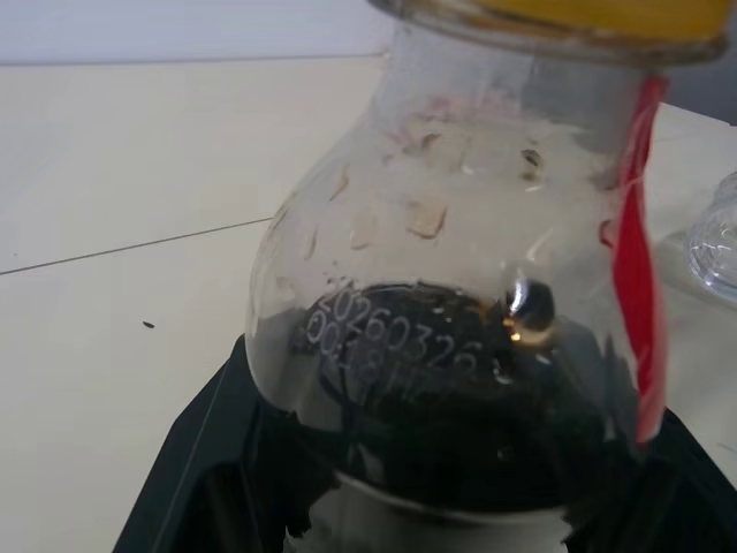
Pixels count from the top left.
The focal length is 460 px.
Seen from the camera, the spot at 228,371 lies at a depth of 0.072 meters.
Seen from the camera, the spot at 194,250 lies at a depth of 0.241 meters.
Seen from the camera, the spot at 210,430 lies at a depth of 0.063 meters.
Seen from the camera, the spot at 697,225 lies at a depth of 0.314 meters.
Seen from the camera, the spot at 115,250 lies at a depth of 0.238 meters.
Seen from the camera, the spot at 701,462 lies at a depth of 0.066 meters.
